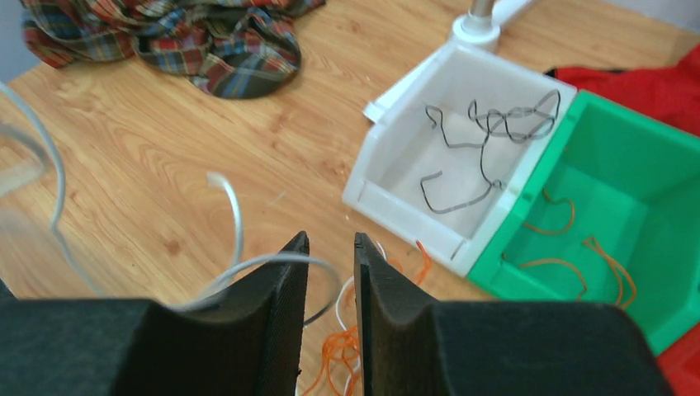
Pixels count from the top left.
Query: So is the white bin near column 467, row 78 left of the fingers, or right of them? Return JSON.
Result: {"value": "right"}
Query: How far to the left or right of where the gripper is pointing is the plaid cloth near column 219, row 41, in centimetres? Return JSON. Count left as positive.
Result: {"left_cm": 14.5}
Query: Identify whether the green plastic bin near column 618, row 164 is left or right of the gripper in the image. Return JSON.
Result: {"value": "right"}
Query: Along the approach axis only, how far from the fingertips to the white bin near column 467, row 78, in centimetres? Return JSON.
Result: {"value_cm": 22.9}
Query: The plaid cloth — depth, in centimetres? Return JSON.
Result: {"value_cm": 41.6}
